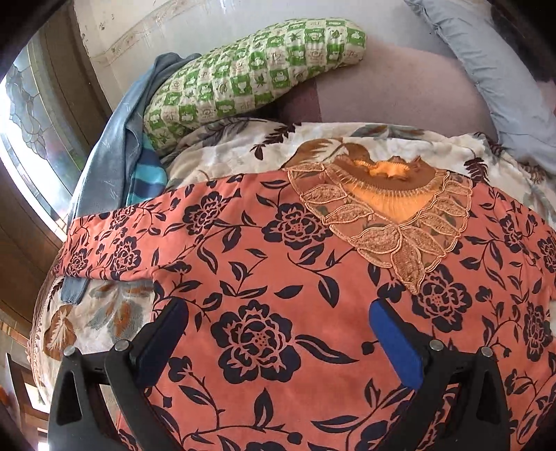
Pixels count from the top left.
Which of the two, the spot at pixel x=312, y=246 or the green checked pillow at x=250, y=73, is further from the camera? The green checked pillow at x=250, y=73.
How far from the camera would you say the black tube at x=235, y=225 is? Not in frame.
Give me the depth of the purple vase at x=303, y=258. No purple vase in this image.
